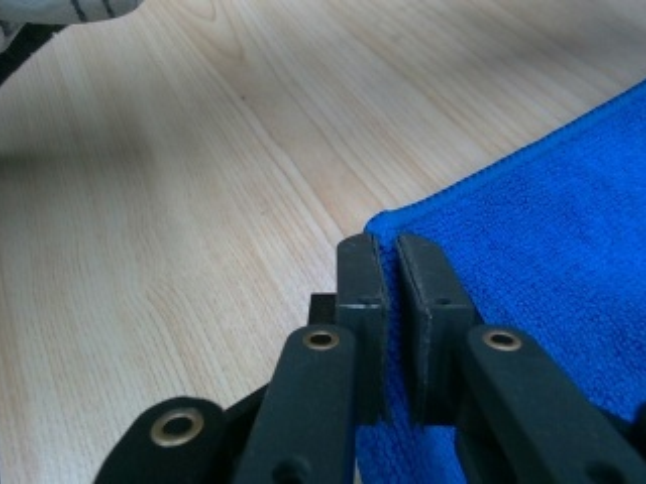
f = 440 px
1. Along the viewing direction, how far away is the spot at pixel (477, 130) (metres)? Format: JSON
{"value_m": 0.176}
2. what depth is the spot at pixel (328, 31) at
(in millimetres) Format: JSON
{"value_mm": 221}
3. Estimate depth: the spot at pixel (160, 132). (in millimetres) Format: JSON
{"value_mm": 191}
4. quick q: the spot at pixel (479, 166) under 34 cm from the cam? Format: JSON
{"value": true}
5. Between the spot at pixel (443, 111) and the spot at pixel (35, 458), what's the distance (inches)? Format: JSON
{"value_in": 7.2}
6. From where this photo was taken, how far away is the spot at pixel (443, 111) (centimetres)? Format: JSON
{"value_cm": 18.4}
